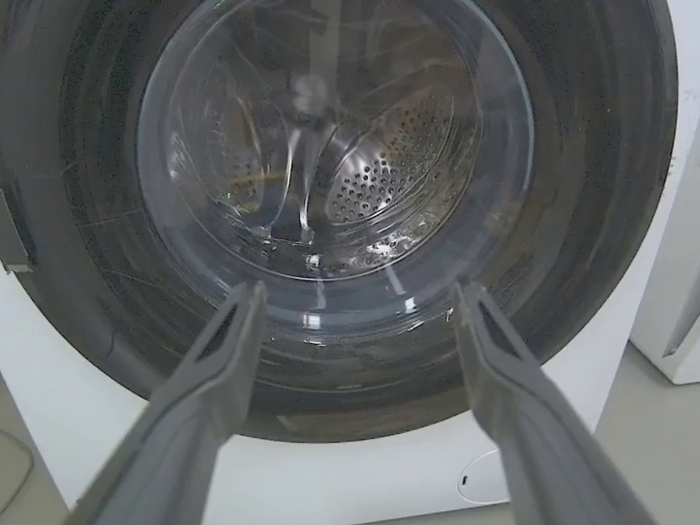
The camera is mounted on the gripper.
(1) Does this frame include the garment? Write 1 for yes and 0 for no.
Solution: 0
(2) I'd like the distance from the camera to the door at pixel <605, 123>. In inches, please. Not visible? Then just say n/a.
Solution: roughly 13.5 in
